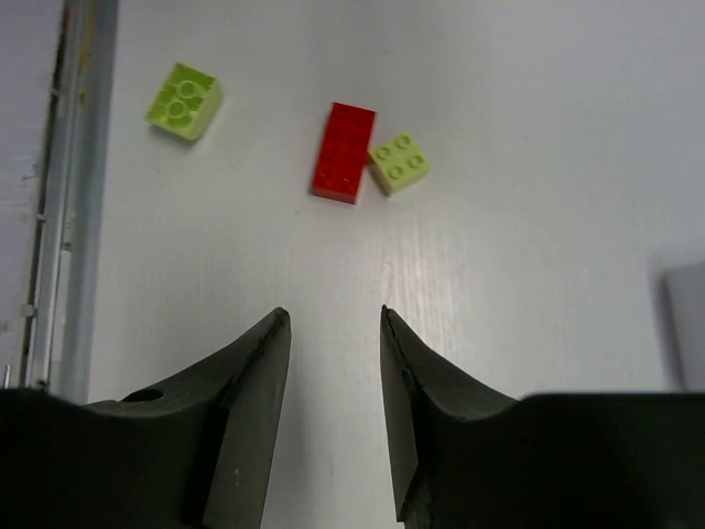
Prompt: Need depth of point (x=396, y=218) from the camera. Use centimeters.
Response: 30.6 cm.

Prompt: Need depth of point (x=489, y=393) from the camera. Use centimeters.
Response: 7.9 cm.

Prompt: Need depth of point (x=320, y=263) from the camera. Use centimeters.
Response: 29.8 cm.

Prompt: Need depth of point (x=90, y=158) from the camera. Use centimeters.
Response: 30.8 cm.

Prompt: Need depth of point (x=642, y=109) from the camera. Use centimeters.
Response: 33.3 cm.

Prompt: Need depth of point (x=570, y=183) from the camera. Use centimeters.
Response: 31.9 cm.

